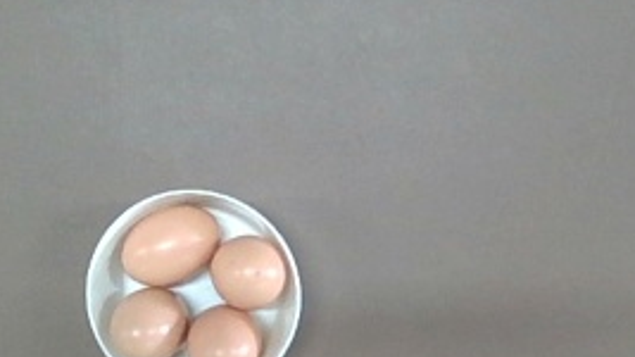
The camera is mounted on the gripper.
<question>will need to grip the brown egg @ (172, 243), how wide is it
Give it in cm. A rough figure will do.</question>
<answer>5 centimeters, roughly.</answer>
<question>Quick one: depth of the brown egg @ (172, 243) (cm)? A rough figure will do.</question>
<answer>51 centimeters, roughly.</answer>
